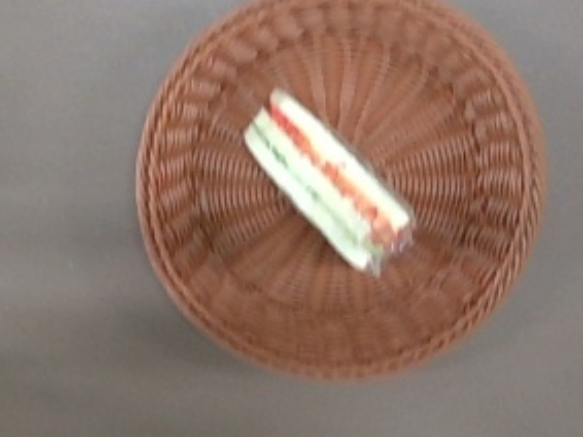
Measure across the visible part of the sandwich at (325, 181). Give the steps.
Physical size ≈ 5.1 cm
Edges: (299, 208), (352, 154)
Apparent size = √((352 − 299)² + (208 − 154)²) = 76 px
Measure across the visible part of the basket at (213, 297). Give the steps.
Physical size ≈ 29.2 cm
Edges: (136, 178), (544, 178)
Apparent size = 544 − 136 = 408 px
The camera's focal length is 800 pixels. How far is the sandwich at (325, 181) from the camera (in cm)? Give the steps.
Distance from the camera = focal length × physical size / apparent size = 800 × 5.1 / 76 = 53.7 cm
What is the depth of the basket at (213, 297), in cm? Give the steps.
Distance from the camera = focal length × physical size / apparent size = 800 × 29.2 / 408 = 57.3 cm
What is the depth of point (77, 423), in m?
0.67
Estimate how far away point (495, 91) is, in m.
0.57
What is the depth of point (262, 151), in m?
0.57
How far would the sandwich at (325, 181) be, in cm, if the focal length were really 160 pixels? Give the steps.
Distance from the camera = focal length × physical size / apparent size = 160 × 5.1 / 76 = 10.7 cm
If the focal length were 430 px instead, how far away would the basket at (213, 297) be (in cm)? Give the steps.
Distance from the camera = focal length × physical size / apparent size = 430 × 29.2 / 408 = 30.8 cm
